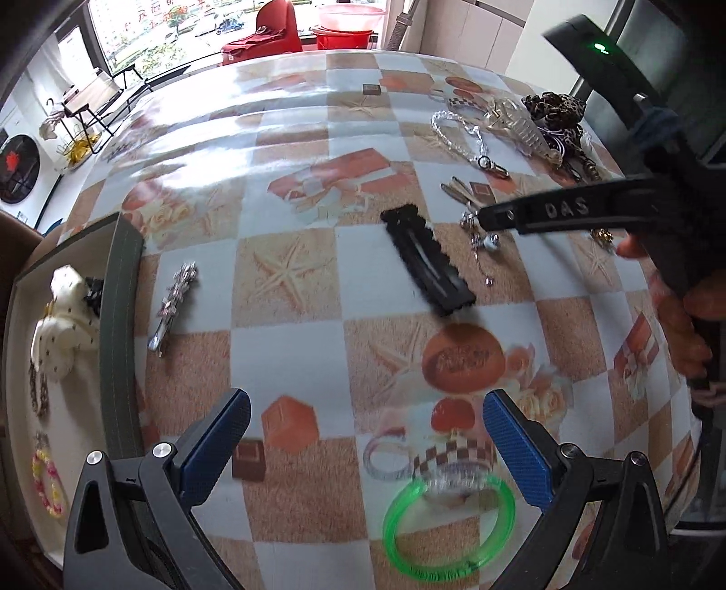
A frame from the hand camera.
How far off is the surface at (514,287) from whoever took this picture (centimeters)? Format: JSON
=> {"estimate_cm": 17.3}
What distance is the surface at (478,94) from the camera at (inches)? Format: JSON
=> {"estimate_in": 10.2}
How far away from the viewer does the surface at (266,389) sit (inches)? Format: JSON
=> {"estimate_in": 5.6}
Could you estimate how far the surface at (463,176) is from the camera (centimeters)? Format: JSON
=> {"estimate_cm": 20.4}
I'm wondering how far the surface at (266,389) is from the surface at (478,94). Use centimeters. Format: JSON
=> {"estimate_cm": 39.6}
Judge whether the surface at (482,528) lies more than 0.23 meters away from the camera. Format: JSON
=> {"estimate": false}
